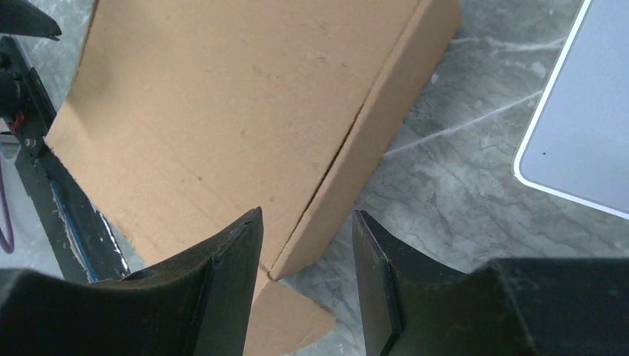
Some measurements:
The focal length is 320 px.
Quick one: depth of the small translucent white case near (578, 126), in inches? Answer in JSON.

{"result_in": 5.9}

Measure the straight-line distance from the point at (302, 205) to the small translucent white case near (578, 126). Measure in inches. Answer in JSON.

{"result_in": 5.5}

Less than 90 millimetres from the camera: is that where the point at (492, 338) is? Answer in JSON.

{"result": true}

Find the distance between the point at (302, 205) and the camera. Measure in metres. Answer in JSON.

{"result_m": 0.174}

